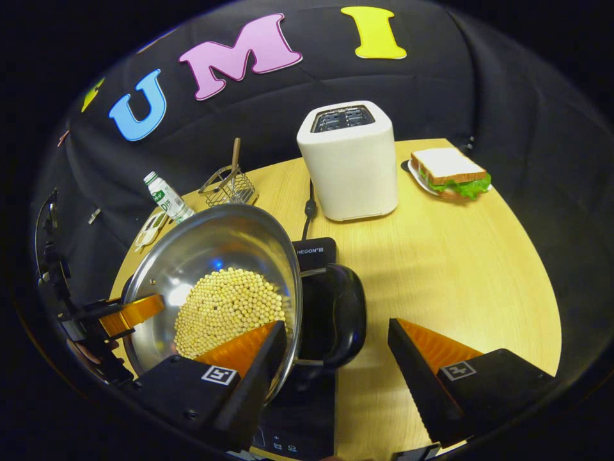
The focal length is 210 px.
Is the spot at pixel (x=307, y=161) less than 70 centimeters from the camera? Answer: Yes
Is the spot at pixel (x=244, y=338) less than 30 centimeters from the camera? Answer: Yes
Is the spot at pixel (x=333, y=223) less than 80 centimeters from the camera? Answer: Yes
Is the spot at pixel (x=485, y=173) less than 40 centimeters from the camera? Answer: Yes
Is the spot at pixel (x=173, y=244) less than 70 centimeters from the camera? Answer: Yes
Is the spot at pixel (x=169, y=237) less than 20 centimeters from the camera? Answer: No
